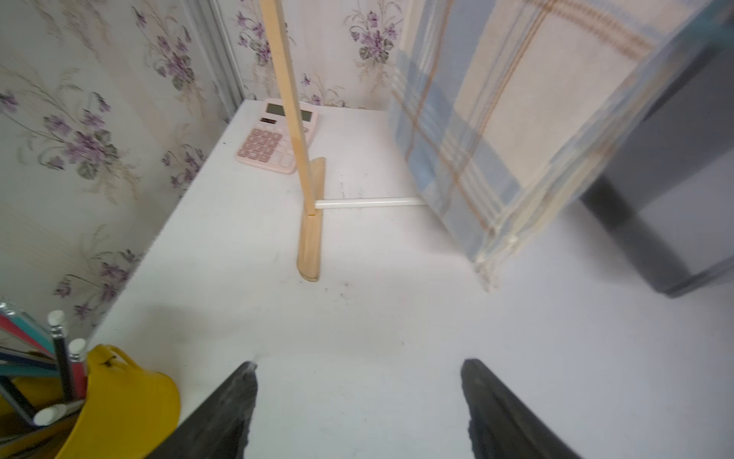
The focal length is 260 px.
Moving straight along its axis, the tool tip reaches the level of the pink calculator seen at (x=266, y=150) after 0.408 m.
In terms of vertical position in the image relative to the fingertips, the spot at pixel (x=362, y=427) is further down.
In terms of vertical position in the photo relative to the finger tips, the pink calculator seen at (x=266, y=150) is further up.
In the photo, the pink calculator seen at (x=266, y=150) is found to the left of the gripper.
